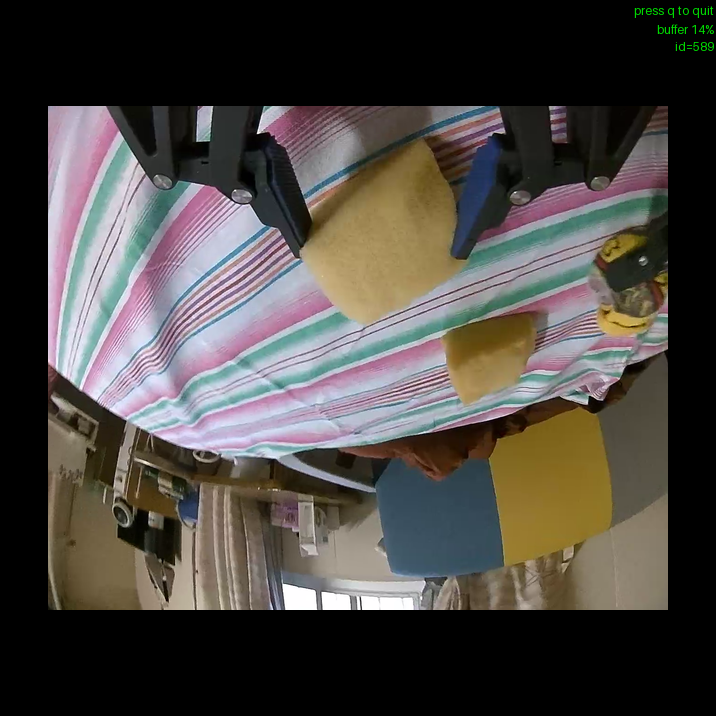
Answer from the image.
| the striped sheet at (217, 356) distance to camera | 9 inches |
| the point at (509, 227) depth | 5 inches |
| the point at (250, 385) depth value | 11 inches |
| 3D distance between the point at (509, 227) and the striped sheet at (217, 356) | 10 inches |
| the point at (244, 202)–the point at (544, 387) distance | 13 inches |
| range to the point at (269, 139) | 2 inches |
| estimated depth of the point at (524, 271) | 6 inches |
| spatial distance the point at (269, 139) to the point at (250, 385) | 10 inches |
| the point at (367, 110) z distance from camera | 3 inches |
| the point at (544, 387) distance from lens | 11 inches |
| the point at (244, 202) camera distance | 3 inches |
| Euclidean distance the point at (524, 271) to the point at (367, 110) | 5 inches |
